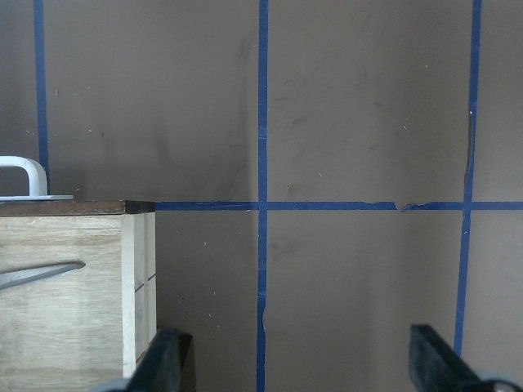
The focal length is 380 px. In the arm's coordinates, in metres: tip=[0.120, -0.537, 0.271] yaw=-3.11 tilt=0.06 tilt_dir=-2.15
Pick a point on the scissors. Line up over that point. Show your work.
Scissors: at (20, 277)
Going straight down, the gripper lands at: (266, 235)
Gap right in the image ≈ -0.209 m
Gap up in the image ≈ -0.011 m
Image right, in the arm's axes = (cos(yaw), sin(yaw)) = (cos(-3.11), sin(-3.11)) = (-1.000, -0.032)
Image up, in the arm's axes = (-sin(yaw), cos(yaw)) = (0.032, -1.000)
Move = gap right × image right + gap up × image up = -0.209 × (-1.000, -0.032) + (-0.011) × (0.032, -1.000) = (0.209, 0.018) m
Target = tip + move = (0.120, -0.537) + (0.209, 0.018) = (0.329, -0.519) m
Distance to move = √(0.209² + 0.018²) = 0.210 m
Lined up before moving (within 0.02 m)? 0.210 ≥ 0.02, so no
